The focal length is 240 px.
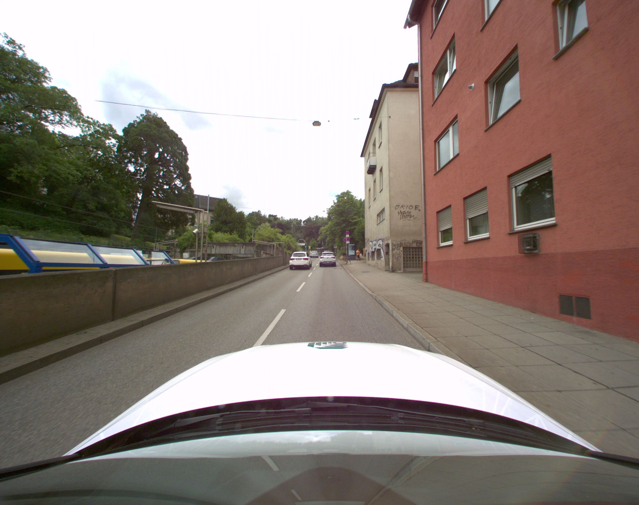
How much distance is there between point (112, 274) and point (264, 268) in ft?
40.7

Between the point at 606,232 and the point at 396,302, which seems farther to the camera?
the point at 396,302

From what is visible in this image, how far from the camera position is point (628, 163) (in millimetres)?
3451

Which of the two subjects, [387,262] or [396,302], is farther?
[387,262]

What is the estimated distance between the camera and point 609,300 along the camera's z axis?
368cm

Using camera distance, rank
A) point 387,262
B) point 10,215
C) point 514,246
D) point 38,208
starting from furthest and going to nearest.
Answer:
point 38,208, point 10,215, point 387,262, point 514,246

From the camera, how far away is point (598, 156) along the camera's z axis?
384cm

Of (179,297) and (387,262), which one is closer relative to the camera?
(179,297)

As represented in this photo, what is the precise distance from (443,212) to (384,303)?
187 inches

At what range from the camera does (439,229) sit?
9.31m

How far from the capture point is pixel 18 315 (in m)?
3.42

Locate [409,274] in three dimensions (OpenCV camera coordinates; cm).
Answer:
(494, 133, 1384)

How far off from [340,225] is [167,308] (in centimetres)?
3325

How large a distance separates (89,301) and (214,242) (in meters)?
25.0

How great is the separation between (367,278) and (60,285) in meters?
11.5

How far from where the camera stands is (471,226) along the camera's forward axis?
7644 millimetres

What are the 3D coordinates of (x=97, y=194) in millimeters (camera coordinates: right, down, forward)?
(-32235, -7912, 33963)

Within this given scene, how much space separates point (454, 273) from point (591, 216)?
4.37 meters

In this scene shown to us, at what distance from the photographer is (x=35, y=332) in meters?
3.60

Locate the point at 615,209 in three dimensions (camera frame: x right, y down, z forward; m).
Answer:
(4.39, -0.61, 3.60)

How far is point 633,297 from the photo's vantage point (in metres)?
3.39

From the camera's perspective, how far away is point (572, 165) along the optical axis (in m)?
4.25

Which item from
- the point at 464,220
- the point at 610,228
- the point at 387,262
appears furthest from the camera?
the point at 387,262
